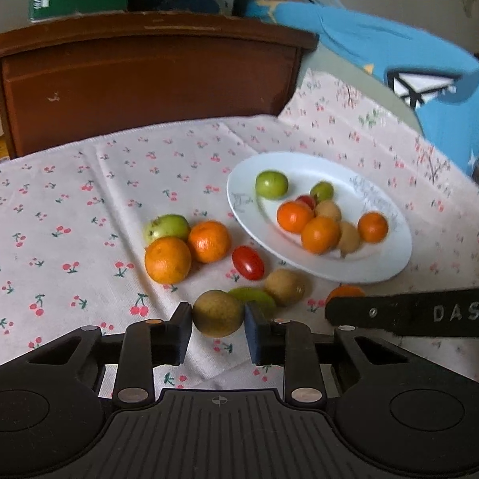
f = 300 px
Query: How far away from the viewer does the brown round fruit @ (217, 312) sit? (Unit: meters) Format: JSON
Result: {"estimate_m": 0.15}
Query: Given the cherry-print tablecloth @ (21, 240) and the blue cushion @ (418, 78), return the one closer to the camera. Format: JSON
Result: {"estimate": "cherry-print tablecloth"}
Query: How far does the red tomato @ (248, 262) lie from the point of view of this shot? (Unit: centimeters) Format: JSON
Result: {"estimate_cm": 22}
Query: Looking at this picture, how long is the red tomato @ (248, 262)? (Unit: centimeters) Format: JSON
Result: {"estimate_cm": 3}
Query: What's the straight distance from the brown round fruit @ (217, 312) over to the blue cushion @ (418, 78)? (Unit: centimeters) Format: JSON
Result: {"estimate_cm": 37}
